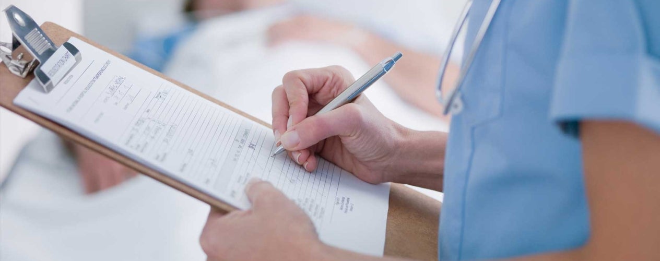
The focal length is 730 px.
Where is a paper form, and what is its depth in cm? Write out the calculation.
Pixel: (204, 145)
Edges: (32, 82), (384, 225)
Span in pixels = √((384 - 32)² + (225 - 82)²) = 380 px
True span ≈ 26.8 cm
Distance from the camera = focal length · true span / span in pixels = 730 · 26.8 / 380 = 51.5 cm
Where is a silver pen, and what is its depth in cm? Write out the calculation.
Pixel: (356, 88)
Edges: (270, 155), (401, 54)
Span in pixels = √((401 - 270)² + (155 - 54)²) = 165 px
True span ≈ 12.7 cm
Distance from the camera = focal length · true span / span in pixels = 730 · 12.7 / 165 = 56.2 cm
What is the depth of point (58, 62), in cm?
50.0
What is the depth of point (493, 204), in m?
0.47
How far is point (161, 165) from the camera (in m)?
0.48
